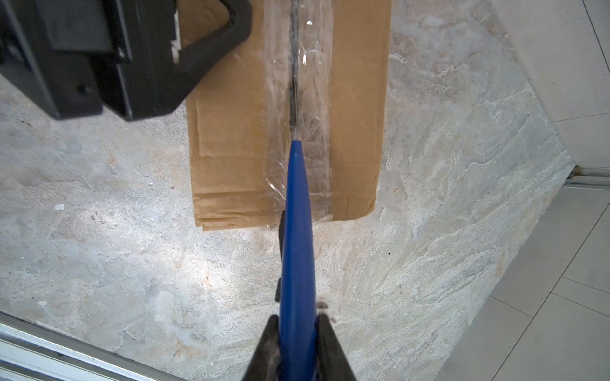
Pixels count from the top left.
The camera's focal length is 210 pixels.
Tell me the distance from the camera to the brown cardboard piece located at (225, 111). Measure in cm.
The brown cardboard piece located at (225, 111) sits about 12.6 cm away.
